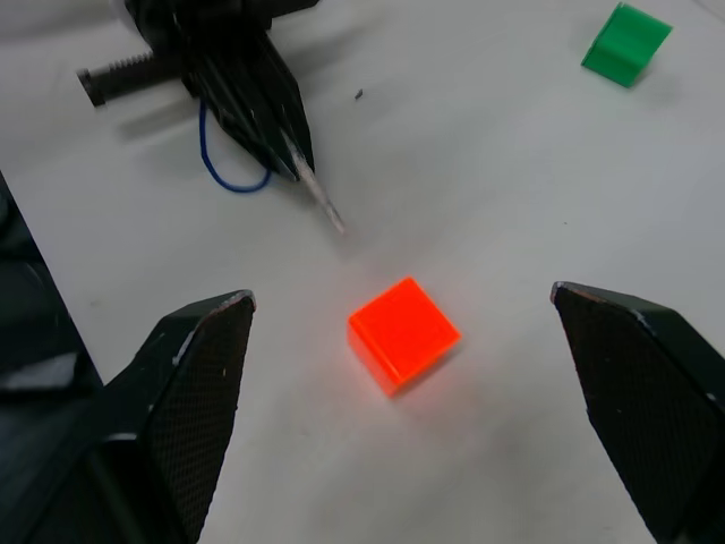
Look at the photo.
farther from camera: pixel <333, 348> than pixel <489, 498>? Yes.
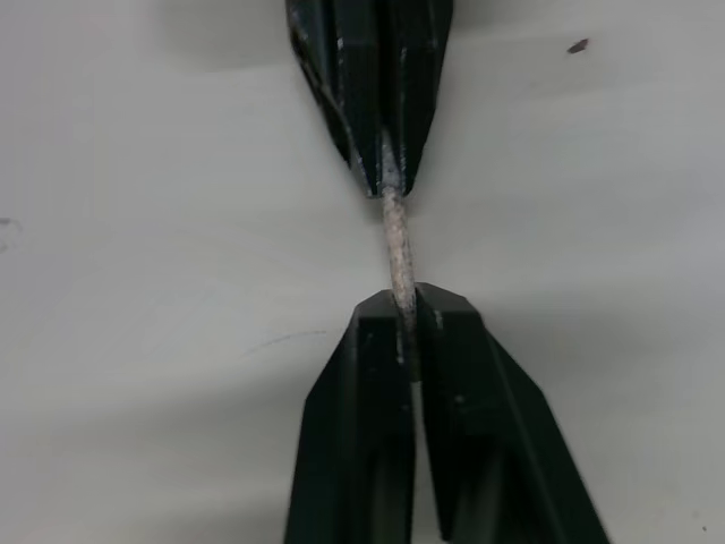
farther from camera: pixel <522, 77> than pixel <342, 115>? Yes.
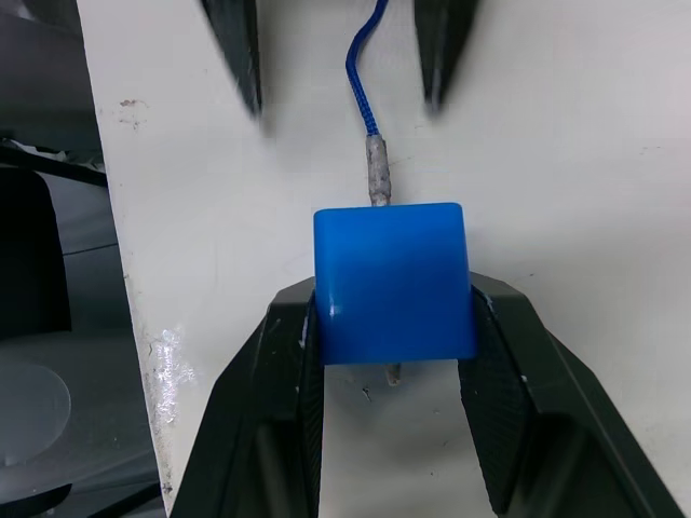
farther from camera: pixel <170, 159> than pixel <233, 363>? Yes.
